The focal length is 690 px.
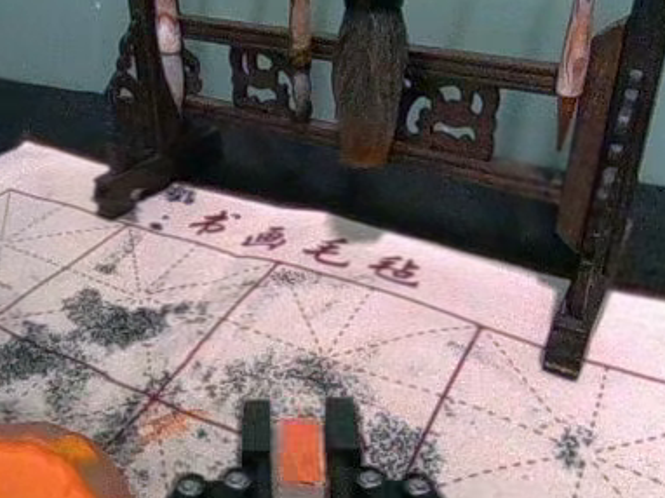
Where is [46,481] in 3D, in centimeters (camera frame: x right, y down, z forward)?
(-9.1, 7.4, 21.4)

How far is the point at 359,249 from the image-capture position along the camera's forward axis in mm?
350

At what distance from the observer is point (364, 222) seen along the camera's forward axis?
0.373 m

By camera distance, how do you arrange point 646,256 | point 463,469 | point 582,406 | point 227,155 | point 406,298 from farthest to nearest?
1. point 227,155
2. point 646,256
3. point 406,298
4. point 582,406
5. point 463,469

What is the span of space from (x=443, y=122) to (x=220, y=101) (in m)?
0.129

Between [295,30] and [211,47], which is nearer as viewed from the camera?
[295,30]

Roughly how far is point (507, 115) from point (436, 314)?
16.8 cm

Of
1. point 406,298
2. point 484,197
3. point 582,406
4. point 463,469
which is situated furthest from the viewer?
point 484,197

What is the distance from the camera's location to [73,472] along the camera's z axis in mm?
218

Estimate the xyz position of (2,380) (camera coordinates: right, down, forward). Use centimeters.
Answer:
(-13.7, 5.5, 27.6)

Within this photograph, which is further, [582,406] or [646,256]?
[646,256]

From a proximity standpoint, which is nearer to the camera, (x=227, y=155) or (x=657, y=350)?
(x=657, y=350)

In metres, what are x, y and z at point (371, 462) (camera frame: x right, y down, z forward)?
(0.013, 0.073, 0.244)

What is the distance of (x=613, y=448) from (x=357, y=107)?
6.28 inches

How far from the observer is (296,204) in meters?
0.390

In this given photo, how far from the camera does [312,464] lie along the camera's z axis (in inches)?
5.98

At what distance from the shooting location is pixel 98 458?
0.736ft

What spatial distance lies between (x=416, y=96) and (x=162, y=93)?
0.149 meters

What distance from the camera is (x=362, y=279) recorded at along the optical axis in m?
0.328

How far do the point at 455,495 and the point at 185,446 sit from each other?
0.310 feet

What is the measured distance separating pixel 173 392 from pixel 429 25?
27.2 cm

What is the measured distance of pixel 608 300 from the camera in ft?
1.040

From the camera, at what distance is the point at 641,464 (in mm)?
244
